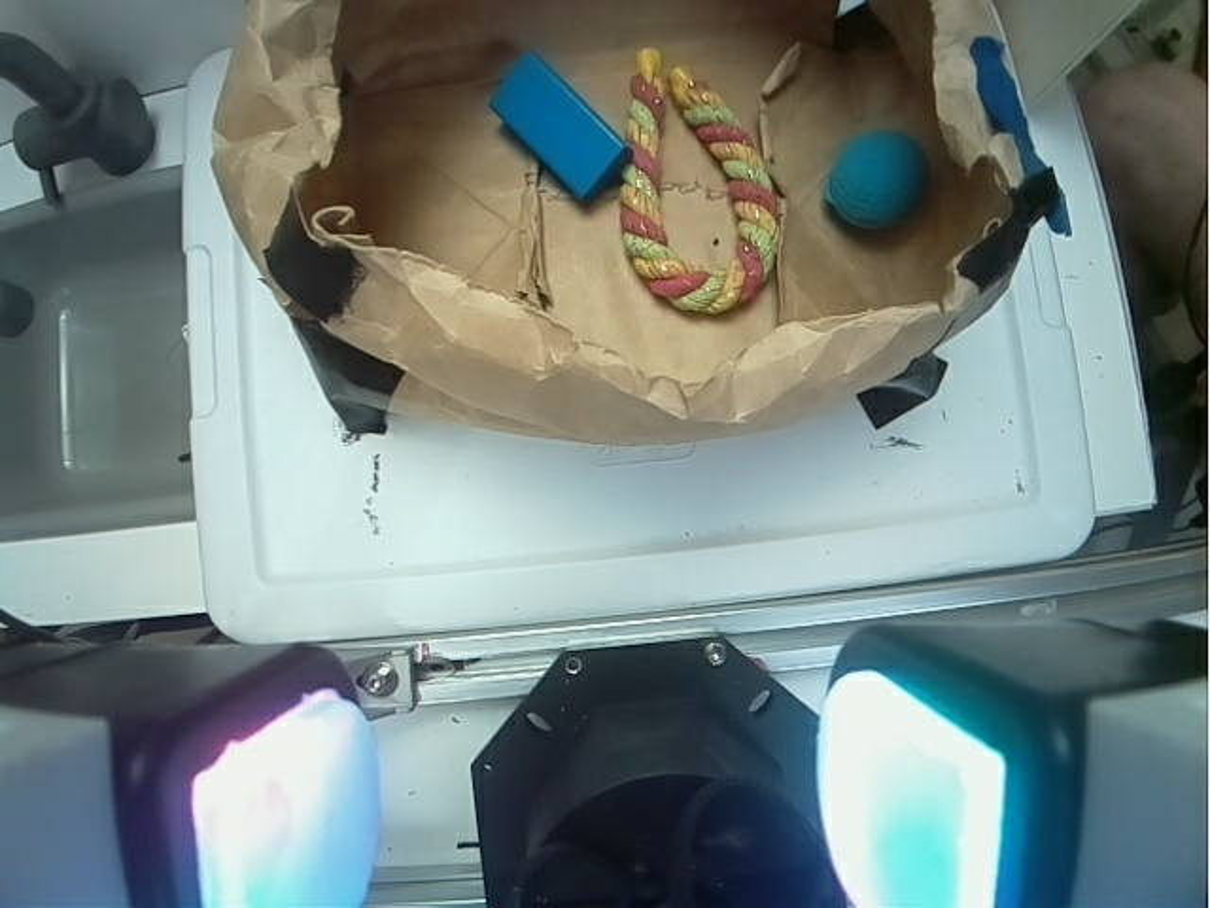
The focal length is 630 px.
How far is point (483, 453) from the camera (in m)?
0.275
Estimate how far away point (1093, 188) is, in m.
0.271
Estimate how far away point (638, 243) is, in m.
0.265
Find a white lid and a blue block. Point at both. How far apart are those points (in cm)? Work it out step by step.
White lid: at (624, 513), depth ≈ 27.1 cm
Blue block: at (558, 123), depth ≈ 26.0 cm
Difference across the image ≈ 16.8 cm
Depth difference = 27.1 - 26.0 = 1.1 cm
Distance = sqrt(difference across the image^2 + depth difference^2) = sqrt(16.8^2 + 1.1^2) = 16.8 cm
